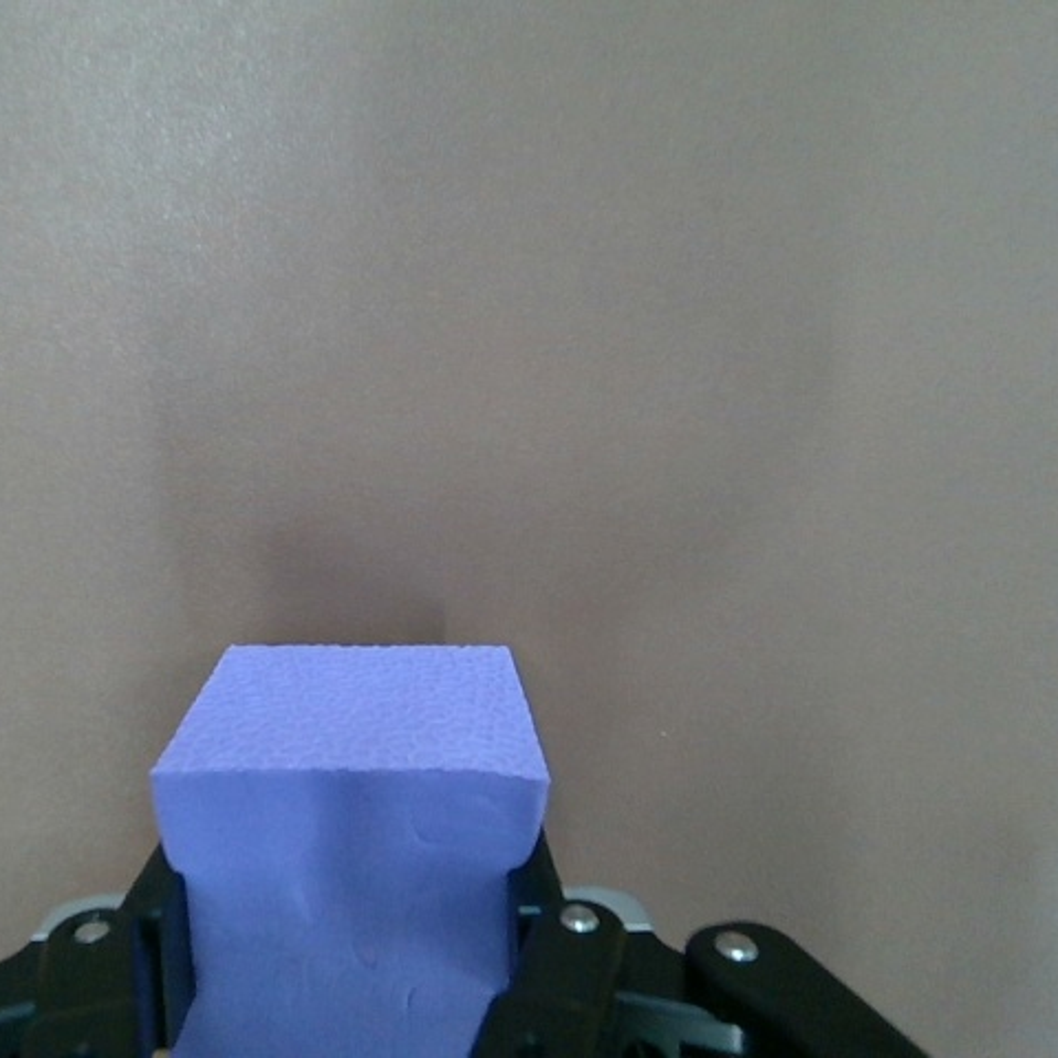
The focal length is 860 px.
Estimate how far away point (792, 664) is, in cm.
19.9
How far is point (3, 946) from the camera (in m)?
0.20
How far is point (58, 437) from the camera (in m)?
0.18
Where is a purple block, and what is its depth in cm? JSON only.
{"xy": [351, 792], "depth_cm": 12.8}
